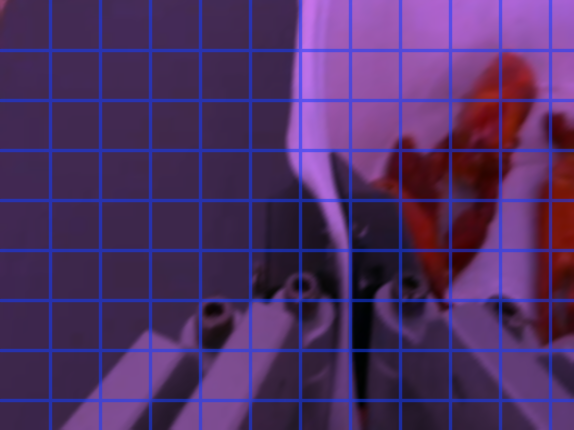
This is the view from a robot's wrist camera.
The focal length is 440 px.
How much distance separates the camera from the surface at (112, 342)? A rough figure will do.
~183 millimetres
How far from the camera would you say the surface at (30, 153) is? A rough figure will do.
~227 millimetres
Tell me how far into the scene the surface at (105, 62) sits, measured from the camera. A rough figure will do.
~252 millimetres
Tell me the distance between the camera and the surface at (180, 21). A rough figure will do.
~265 millimetres
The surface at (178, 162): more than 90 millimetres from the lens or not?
yes
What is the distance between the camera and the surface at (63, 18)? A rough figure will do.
~271 millimetres
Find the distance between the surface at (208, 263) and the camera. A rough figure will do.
~197 millimetres
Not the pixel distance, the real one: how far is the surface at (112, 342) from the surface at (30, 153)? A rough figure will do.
~99 millimetres
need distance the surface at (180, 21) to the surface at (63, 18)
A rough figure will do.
~77 millimetres
